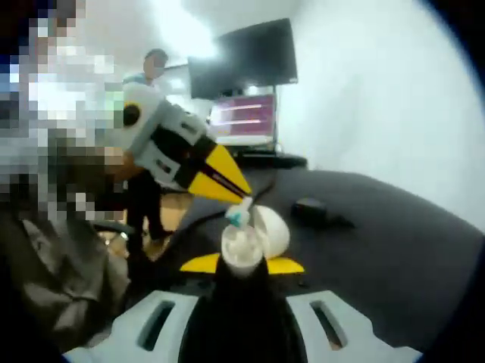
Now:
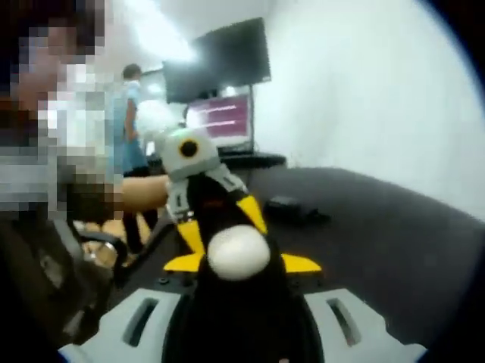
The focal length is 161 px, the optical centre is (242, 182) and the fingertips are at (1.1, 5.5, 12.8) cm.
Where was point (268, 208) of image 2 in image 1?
[295, 210]
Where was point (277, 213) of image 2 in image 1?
[303, 216]
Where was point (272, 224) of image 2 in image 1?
[298, 226]
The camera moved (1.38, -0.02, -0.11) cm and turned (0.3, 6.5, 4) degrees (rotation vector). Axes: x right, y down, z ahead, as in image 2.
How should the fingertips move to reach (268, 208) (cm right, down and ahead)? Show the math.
In image 1: (295, 210)
Lens distortion: small
With the camera's turn undone = (295, 210) rotated by (-0.3, -6.5, -4) degrees = (277, 207)
Parallax in x = 277 - 268 = 9 px, too small to triangulate
Estimated depth ≈ 24.0 cm
Right of the camera = (x - centre x) × depth / focal length = (268 - 242) × 24.0 / 161 = 3.9 cm
Down from the camera = (y - centre y) × depth / focal length = (208 - 182) × 24.0 / 161 = 3.9 cm
From the fingertips = (right, down, depth) - fingertips = (3.9, 3.9, 24.0) - (1.1, 5.5, 12.8) = (2.8, -1.6, 11.2) cm
If I closed now, would that point be between the fingertips? no
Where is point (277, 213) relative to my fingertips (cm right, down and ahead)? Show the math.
In image 1: (303, 216)
Lens distortion: small
With the camera's turn undone = (303, 216) rotated by (-0.3, -6.5, -4) degrees = (285, 212)
Parallax in x = 285 - 277 = 8 px, too small to triangulate
Estimated depth ≈ 23.0 cm
Right of the camera ≈ 5.1 cm
Down from the camera ≈ 4.6 cm
From the fingertips = (right, down, depth) - fingertips = (5.1, 4.6, 23.0) - (1.1, 5.5, 12.8) = (4.0, -0.9, 10.2) cm
If I closed now, would that point be between the fingertips? no
